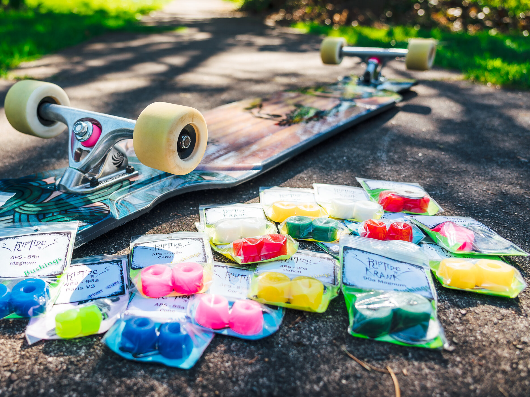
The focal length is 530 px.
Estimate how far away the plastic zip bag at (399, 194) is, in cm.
56.3
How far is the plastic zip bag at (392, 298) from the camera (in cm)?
42.3
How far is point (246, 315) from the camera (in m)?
0.40
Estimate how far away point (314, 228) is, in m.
0.51
